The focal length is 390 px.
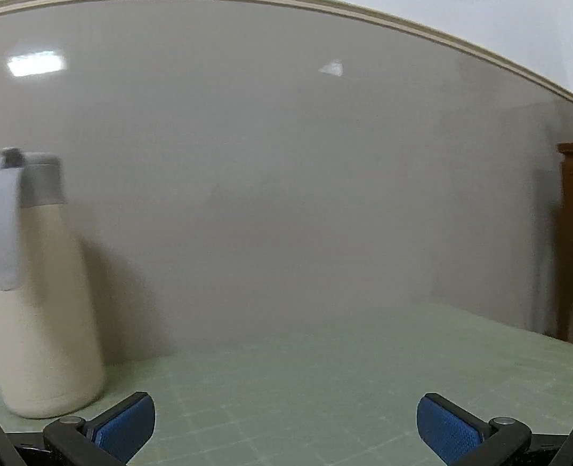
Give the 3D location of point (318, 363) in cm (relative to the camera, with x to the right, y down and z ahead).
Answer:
(3.7, 15.0, 44.5)

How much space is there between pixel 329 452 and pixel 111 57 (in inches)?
21.46

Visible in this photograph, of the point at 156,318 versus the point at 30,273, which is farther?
the point at 156,318

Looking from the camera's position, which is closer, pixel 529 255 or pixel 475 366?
pixel 475 366

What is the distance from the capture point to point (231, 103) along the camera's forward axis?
21.83 inches

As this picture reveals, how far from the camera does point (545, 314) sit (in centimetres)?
89.1

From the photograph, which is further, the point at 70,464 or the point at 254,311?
the point at 254,311

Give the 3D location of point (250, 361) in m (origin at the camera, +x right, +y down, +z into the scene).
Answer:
(-0.044, 0.154, 0.464)

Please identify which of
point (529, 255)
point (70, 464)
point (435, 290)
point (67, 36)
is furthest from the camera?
point (529, 255)

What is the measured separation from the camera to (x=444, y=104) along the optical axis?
0.72 m

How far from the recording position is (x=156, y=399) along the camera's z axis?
0.37 m

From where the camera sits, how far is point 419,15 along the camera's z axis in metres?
0.72

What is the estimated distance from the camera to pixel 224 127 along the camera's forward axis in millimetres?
550

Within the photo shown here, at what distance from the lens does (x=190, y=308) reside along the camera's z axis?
0.53 meters

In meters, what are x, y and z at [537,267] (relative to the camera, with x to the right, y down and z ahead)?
(0.632, 0.063, 0.865)

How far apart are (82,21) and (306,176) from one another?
1.372ft

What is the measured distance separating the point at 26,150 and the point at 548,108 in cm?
118.2

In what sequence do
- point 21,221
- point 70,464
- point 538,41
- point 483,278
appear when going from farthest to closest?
point 538,41, point 483,278, point 21,221, point 70,464

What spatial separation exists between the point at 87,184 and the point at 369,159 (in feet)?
1.43

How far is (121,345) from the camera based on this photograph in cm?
48.8

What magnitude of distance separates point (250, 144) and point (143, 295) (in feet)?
0.84

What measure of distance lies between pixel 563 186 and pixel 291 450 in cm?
86.0

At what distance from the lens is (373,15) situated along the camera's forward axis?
2.160 ft
